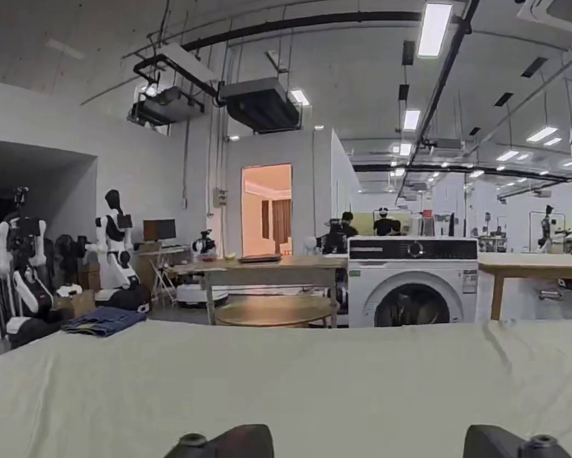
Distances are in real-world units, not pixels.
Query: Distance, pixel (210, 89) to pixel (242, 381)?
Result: 609cm
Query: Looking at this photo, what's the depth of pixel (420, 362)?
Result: 59cm
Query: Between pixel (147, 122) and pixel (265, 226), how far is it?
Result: 360cm
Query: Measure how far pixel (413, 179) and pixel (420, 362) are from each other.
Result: 767cm
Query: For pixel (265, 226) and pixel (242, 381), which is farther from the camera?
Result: pixel (265, 226)
